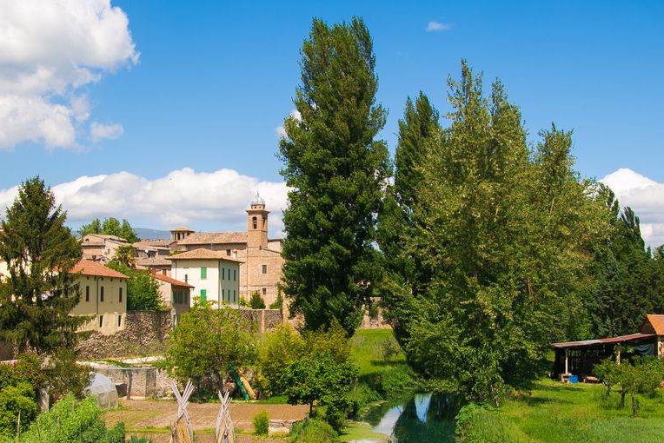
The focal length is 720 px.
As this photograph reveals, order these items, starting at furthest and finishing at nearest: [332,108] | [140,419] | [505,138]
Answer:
[332,108]
[505,138]
[140,419]

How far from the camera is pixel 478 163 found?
32.2 meters

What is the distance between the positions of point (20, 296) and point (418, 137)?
23396 mm

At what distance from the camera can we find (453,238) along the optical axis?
105 feet

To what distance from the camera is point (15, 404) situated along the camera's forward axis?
2218cm

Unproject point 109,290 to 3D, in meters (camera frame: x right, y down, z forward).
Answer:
(-14.19, 4.40, 45.71)

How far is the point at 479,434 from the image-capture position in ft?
80.3

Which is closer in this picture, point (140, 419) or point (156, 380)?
point (140, 419)

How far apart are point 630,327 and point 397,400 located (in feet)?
74.7

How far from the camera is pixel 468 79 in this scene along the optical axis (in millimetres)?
34001

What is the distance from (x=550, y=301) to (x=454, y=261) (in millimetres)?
5312

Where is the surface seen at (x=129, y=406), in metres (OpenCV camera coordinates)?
(-8.46, 7.77, 29.99)

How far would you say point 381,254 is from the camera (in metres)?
38.1

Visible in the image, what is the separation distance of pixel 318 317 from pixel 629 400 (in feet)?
51.5

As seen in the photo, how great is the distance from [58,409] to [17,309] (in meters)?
12.1

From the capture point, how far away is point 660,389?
37.7 meters

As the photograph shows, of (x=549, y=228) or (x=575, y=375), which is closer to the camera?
(x=549, y=228)

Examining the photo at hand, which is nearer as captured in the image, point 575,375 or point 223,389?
point 223,389

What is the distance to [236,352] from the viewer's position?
107 feet

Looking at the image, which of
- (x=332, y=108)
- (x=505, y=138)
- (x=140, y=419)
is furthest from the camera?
(x=332, y=108)

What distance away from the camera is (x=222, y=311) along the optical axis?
33.6m

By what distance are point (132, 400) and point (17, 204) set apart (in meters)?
10.3

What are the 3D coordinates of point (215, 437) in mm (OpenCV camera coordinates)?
(-3466, 6407, 21189)
